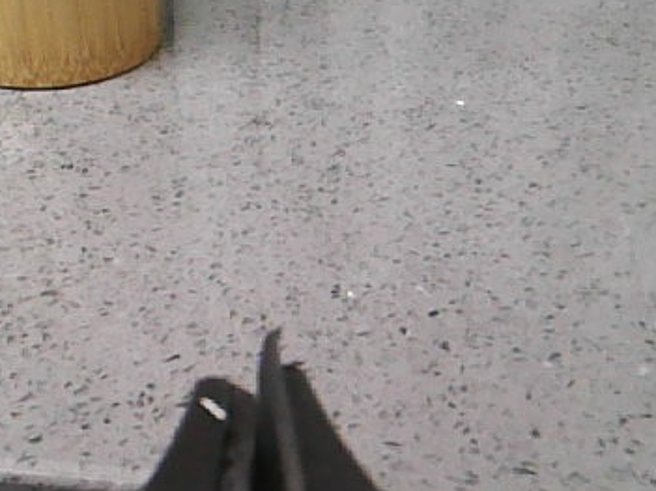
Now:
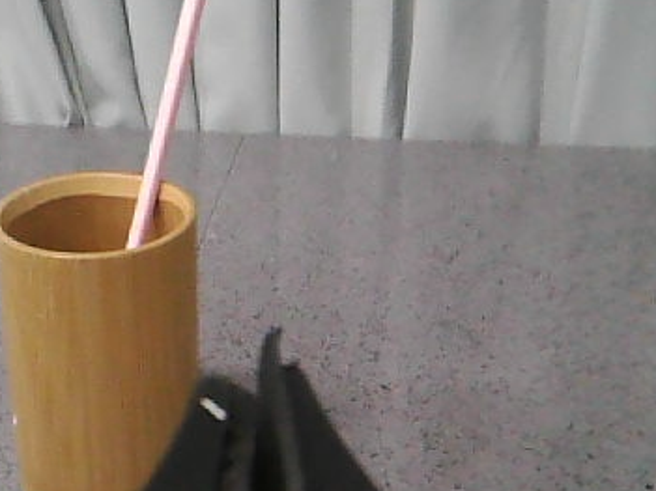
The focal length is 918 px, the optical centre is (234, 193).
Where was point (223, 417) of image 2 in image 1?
on the gripper
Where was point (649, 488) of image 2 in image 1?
out of view
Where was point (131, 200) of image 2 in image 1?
out of view
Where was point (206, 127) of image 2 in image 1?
out of view
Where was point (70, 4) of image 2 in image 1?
out of view
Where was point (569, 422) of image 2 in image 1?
[598, 2]
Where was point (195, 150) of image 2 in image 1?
out of view
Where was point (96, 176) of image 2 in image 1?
out of view
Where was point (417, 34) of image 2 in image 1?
out of view
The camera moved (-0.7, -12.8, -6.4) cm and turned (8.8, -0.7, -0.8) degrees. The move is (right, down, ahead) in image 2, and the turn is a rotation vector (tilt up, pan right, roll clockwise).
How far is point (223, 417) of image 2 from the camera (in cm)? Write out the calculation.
Match in image 1: it moves with the camera, so can't triangulate
Depth ~ 10.0 cm
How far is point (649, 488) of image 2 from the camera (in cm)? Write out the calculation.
Match in image 1: out of view, so can't triangulate
Depth ~ 40.6 cm
